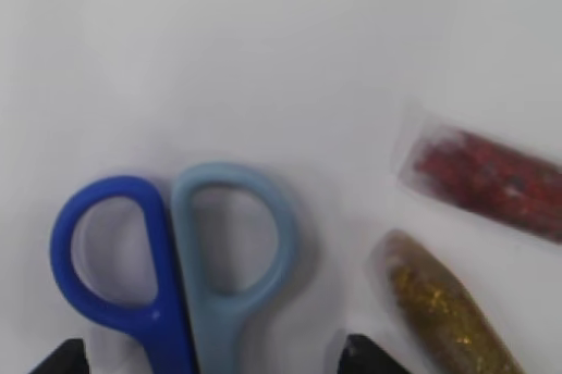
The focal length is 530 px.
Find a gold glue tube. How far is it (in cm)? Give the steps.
Pixel: (464, 348)
Opposite edges: (442, 373), (498, 335)
Apparent span = sqrt((498 - 442)^2 + (373 - 335)^2) = 68 px
Real span ≈ 1.4 cm
Depth = focal length * real span / apparent span = 530 * 1.4 / 68 = 10.9 cm
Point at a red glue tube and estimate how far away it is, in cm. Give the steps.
Pixel: (491, 179)
Opposite edges: (475, 213), (501, 144)
Apparent span = sqrt((501 - 475)^2 + (213 - 144)^2) = 74 px
Real span ≈ 1.4 cm
Depth = focal length * real span / apparent span = 530 * 1.4 / 74 = 10.0 cm
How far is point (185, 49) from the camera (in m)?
0.109
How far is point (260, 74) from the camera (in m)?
0.110
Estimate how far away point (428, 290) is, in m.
0.109
